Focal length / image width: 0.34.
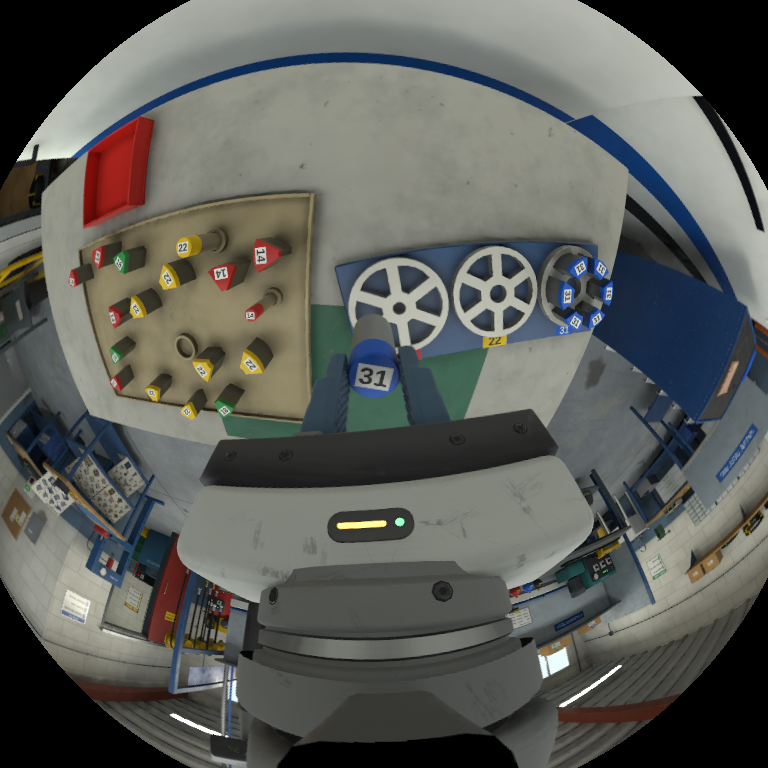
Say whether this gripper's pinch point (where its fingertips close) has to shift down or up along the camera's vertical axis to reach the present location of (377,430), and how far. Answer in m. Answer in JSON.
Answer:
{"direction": "down", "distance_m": 0.027}

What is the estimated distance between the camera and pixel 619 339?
0.82m

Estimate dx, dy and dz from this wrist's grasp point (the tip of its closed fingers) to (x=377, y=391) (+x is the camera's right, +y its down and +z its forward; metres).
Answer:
(0.003, 0.018, -0.008)

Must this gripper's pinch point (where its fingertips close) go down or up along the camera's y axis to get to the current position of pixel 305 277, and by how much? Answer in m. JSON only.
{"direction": "up", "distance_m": 0.108}

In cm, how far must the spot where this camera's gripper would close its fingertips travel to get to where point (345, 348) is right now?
18.2

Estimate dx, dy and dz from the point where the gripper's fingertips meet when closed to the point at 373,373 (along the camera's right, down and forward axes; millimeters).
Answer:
(1, 7, -16)

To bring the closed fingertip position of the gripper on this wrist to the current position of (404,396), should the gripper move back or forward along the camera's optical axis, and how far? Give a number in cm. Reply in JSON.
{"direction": "back", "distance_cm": 2.6}

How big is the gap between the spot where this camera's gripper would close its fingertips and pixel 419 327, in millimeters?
167

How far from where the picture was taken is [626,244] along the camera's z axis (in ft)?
3.06

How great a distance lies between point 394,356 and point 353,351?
1.00 inches

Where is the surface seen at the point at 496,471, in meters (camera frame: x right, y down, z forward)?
(0.029, 0.022, 0.059)

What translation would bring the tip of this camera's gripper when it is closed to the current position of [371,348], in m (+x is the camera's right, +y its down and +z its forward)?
(0.000, -0.007, -0.017)

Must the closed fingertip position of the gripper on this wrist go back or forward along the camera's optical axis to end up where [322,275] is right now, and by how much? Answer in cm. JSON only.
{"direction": "forward", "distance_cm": 11.9}

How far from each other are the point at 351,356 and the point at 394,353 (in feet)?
0.09

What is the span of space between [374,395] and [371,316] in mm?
70

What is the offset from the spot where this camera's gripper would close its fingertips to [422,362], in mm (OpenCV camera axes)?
(60, -16, 190)

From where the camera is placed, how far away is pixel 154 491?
217.5 centimetres

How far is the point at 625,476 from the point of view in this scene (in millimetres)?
2540

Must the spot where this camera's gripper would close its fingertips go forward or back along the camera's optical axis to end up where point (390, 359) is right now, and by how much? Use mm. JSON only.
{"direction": "back", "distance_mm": 19}

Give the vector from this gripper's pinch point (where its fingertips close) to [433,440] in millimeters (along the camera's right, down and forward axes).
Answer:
(21, 29, -91)
